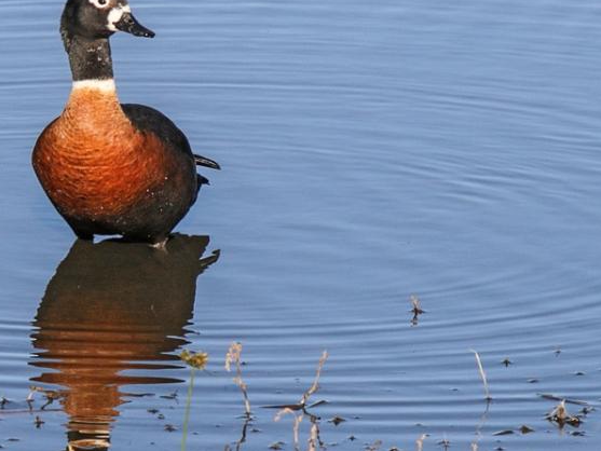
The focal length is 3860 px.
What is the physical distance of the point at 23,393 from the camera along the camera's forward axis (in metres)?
16.6

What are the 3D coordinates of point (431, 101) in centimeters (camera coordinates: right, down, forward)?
(86, -82, 2547)

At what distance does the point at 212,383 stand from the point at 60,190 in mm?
3706

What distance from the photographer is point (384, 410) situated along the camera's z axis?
16078 mm

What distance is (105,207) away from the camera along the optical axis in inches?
803

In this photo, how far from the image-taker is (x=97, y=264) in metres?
21.1

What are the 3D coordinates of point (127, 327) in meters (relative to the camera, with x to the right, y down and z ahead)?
(-0.85, 0.50, 18.94)

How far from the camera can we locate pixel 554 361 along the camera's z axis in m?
17.3

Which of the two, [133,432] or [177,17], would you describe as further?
[177,17]

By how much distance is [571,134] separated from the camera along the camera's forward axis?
79.2 feet

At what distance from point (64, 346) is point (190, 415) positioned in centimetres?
209

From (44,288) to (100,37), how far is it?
182 cm

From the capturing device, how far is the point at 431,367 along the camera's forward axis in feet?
56.1

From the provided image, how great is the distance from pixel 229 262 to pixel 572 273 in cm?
207

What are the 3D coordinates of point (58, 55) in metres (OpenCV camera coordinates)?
(-1.76, -1.24, 28.06)

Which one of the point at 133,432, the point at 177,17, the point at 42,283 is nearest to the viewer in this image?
the point at 133,432

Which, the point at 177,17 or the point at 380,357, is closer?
the point at 380,357

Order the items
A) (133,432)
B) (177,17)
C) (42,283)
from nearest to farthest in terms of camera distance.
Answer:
(133,432), (42,283), (177,17)

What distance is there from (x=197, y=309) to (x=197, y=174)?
314 cm

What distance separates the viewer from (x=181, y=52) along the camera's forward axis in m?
27.6

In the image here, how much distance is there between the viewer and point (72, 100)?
2054 centimetres

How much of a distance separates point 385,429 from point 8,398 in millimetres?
1799

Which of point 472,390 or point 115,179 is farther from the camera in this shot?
point 115,179
